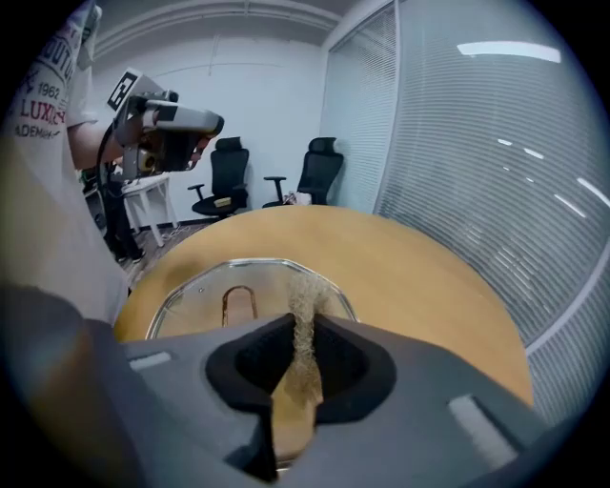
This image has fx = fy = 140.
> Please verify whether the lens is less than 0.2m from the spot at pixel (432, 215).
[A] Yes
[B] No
[B] No
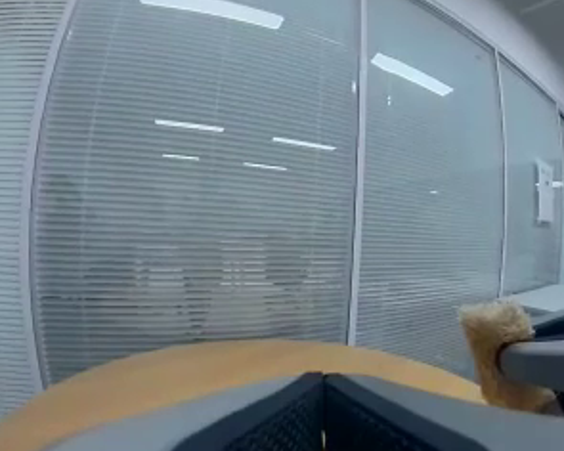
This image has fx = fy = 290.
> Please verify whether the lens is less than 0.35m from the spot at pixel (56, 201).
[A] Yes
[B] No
[B] No
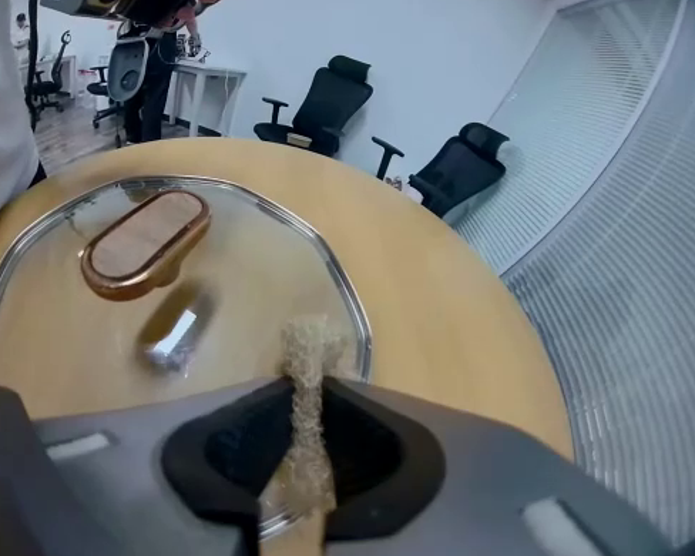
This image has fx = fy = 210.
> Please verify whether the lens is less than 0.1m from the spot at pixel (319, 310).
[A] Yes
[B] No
[B] No
